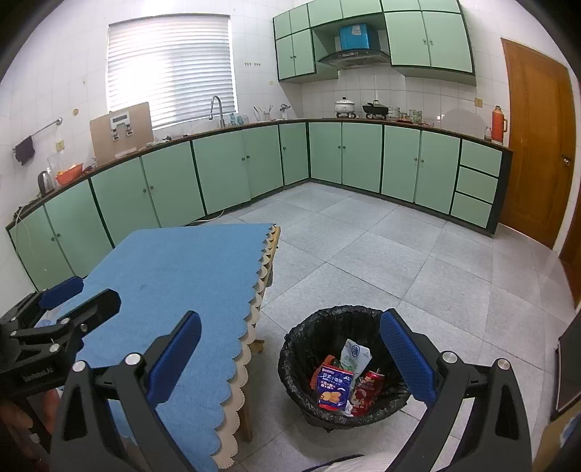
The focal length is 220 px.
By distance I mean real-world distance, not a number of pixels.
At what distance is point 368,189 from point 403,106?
3.571 feet

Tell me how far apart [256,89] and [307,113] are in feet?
2.885

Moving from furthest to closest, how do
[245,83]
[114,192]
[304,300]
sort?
[245,83]
[114,192]
[304,300]

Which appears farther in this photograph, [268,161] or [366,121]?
[268,161]

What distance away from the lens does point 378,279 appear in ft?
3.710

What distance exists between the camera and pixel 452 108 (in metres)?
1.471

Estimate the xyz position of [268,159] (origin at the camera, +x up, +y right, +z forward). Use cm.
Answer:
(88.1, -22.6, 210.7)

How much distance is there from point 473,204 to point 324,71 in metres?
2.150

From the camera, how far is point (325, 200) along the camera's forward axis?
2.142 metres

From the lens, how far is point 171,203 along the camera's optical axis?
62.97 inches

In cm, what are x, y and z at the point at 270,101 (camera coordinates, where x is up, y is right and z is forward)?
(186.4, -26.1, 240.8)

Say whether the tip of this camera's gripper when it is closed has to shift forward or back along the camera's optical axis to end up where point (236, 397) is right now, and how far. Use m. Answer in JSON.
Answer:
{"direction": "forward", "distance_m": 0.108}

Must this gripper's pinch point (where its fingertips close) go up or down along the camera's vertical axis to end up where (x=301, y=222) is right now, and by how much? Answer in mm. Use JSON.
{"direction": "up", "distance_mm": 236}

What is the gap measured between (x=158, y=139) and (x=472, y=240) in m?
2.732

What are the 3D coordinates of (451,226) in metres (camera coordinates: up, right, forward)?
(0.183, 1.377, 1.552)

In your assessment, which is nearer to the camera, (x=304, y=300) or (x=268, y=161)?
(x=304, y=300)

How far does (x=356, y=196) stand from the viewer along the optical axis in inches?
84.94

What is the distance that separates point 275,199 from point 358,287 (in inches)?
56.49

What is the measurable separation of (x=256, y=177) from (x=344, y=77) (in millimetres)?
1755

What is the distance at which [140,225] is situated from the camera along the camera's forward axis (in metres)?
1.467

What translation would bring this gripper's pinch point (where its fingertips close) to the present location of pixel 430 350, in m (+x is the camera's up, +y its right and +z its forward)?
(-0.009, 0.060, -0.053)

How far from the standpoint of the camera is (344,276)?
3.877ft

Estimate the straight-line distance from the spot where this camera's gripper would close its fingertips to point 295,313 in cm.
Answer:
89.8

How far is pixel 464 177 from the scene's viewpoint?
1.342 metres

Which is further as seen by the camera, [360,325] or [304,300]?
[304,300]

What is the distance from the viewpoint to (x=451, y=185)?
1.463 meters

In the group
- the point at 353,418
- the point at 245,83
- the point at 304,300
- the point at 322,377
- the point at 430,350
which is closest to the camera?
the point at 430,350
